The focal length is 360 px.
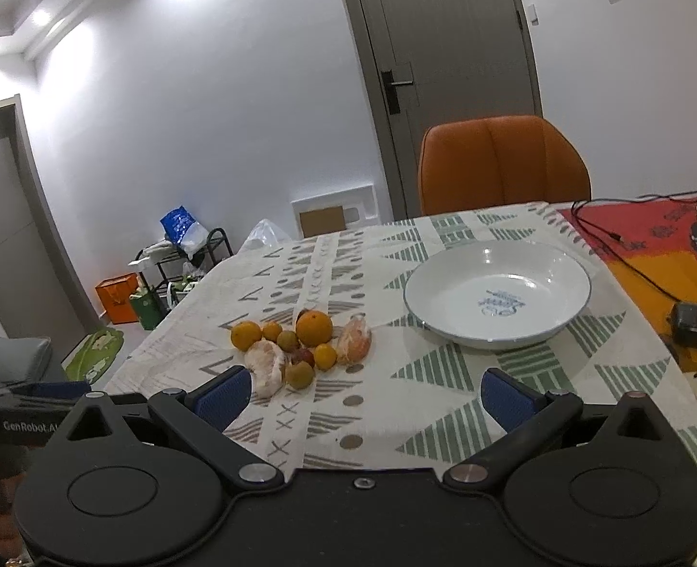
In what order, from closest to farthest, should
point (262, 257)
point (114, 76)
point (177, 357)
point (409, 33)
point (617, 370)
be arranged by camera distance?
point (617, 370), point (177, 357), point (262, 257), point (409, 33), point (114, 76)

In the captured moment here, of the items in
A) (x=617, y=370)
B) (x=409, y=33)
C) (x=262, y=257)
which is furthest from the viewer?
(x=409, y=33)

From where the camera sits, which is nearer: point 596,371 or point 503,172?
point 596,371

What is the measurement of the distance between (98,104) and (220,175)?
1108 millimetres

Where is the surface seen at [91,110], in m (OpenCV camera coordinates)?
(-1.749, -1.157, 1.757)

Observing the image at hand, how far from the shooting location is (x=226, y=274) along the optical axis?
2.220 ft

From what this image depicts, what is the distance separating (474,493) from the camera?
5.0cm

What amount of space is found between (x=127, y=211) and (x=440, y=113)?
2.055m

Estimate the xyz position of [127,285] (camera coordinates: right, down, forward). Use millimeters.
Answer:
(-1551, 14, 2184)

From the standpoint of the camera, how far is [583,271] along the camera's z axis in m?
0.331

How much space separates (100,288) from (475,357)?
2.790m

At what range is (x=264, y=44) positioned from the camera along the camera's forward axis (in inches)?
60.70

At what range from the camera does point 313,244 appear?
2.263 ft

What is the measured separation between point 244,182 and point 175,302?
0.780m

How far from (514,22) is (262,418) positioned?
77.95 inches

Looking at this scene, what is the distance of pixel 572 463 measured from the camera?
51 mm

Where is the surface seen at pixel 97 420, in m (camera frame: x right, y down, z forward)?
(-0.066, 0.035, 0.072)

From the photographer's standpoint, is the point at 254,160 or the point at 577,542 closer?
the point at 577,542

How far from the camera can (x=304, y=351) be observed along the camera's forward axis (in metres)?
0.375

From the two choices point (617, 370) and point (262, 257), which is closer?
point (617, 370)

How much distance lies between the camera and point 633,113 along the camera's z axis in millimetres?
774

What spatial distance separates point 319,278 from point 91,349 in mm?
2531

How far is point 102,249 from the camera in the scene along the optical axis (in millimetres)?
2248
